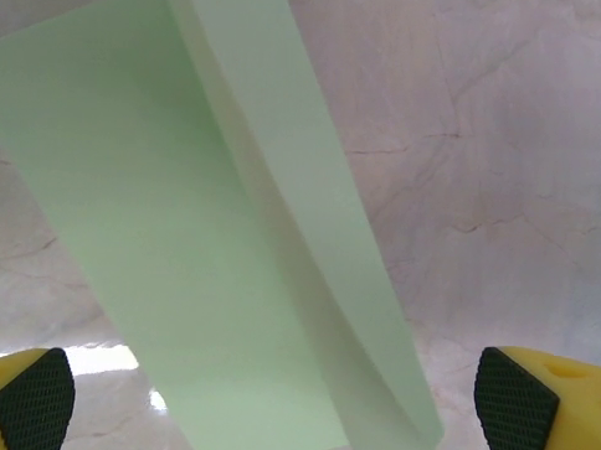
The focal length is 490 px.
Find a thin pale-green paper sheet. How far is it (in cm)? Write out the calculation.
Position in the image: (246, 291)
Edges: (103, 305), (342, 156)
Span in the image = sqrt((342 - 103)^2 + (305 - 156)^2) = 282 px
Actual span ≈ 10.3 cm
Distance = focal length * actual span / span in the image = 490 * 10.3 / 282 = 17.9 cm
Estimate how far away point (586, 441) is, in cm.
6.2
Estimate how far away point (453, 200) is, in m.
0.240
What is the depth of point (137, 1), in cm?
14.0
